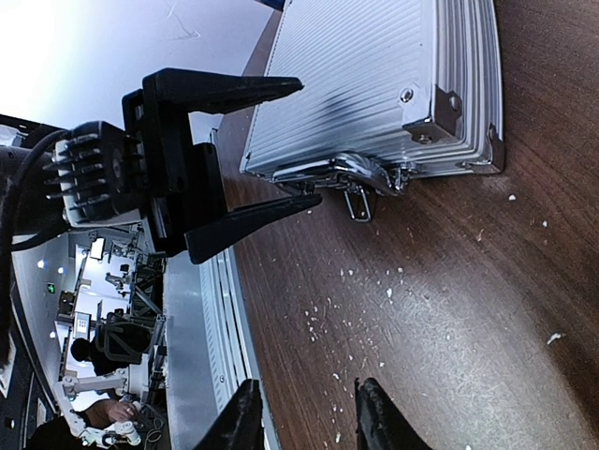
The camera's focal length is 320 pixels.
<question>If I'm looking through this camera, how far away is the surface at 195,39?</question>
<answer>Close to 61.3 cm.</answer>
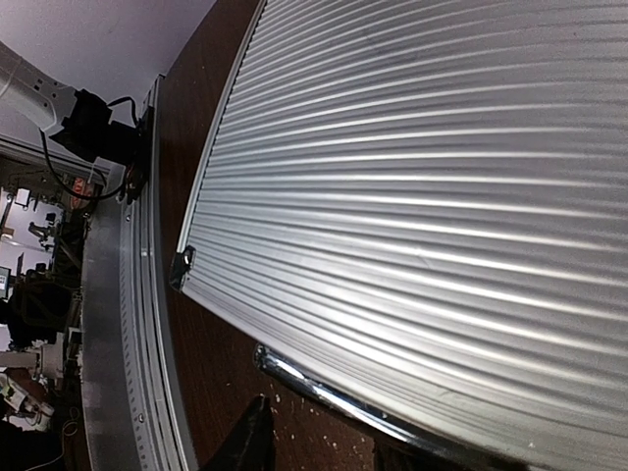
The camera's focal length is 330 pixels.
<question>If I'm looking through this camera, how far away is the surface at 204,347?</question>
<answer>Close to 22.0 cm.</answer>
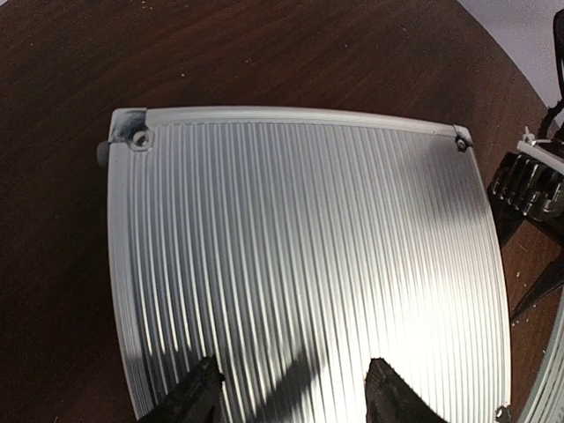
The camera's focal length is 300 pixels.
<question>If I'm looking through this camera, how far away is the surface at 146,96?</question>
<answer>Close to 17.2 cm.</answer>
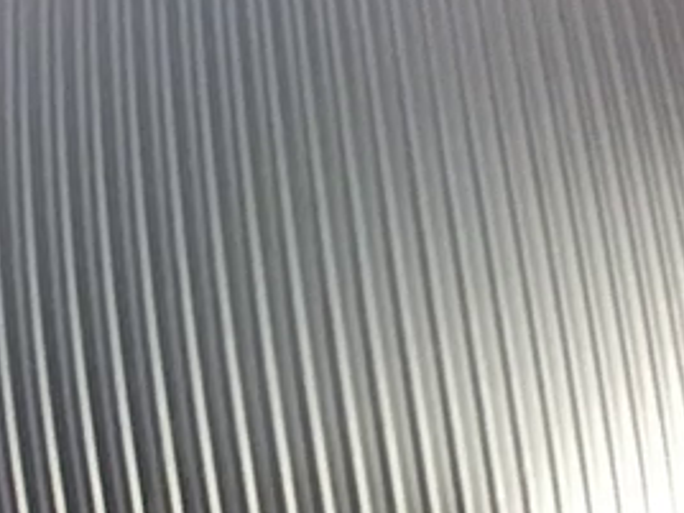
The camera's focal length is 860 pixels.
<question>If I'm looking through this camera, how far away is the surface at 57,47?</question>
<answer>Close to 10.9 cm.</answer>
